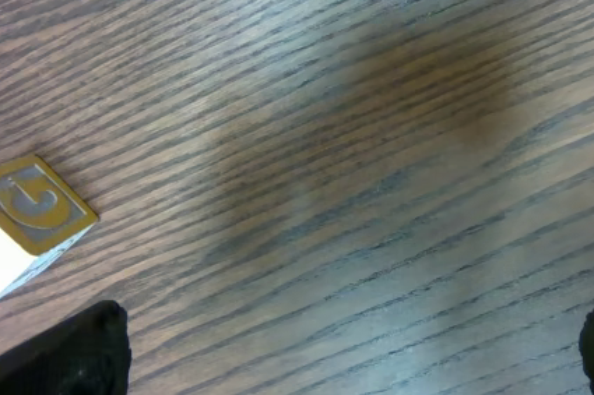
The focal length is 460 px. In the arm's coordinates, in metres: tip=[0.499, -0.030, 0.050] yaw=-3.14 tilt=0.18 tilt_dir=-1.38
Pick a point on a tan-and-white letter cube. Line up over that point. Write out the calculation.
Tan-and-white letter cube: pixel (9, 217)
Where the gripper would land: (372, 229)
Gap right in the image ≈ -0.100 m
Gap up in the image ≈ 0.010 m
Image right, in the arm's axes = (cos(yaw), sin(yaw)) = (cos(-3.14), sin(-3.14)) = (-1.000, -0.002)
Image up, in the arm's axes = (-sin(yaw), cos(yaw)) = (0.002, -1.000)
Move = gap right * image right + gap up * image up = -0.100 * (-1.000, -0.002) + 0.010 * (0.002, -1.000) = (0.100, -0.010) m
New position = tip + move = (0.499, -0.030) + (0.100, -0.010) = (0.599, -0.040) m
Distance to move = sqrt(0.100^2 + (-0.010)^2) = 0.100 m
Lined up before moving (within 0.02 m)? 0.100 >= 0.02, so no
